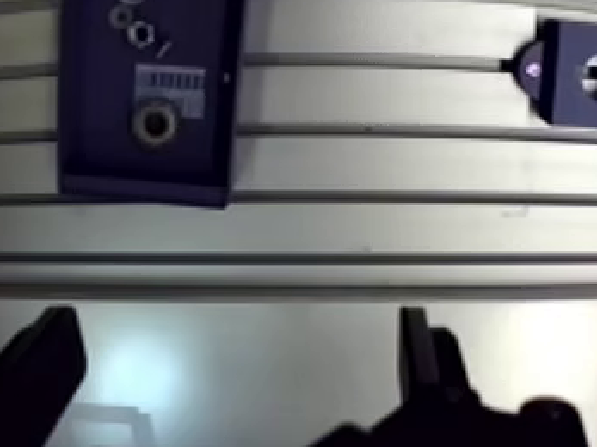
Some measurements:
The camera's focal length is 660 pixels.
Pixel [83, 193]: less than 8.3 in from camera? no
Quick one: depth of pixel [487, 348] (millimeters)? About 514 mm.
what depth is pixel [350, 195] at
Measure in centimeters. Roughly 49 cm from the viewpoint.
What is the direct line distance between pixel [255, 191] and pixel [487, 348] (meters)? It comes to 0.22 m.
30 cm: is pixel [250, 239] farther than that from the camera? yes
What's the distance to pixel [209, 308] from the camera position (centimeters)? That's 51 cm.
